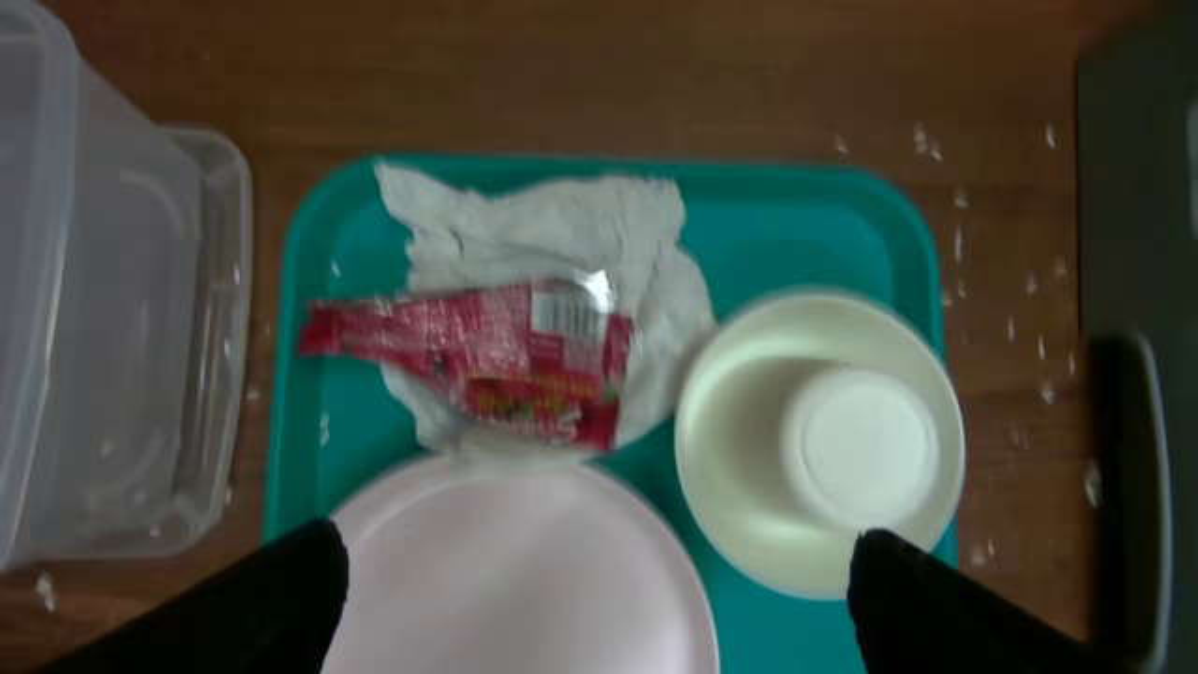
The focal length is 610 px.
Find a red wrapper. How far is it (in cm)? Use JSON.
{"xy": [513, 347], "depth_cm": 25.2}
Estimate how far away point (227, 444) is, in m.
0.271
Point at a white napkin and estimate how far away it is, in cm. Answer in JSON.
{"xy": [568, 227], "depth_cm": 26.7}
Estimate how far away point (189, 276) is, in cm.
28.0
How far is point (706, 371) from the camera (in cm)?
24.2
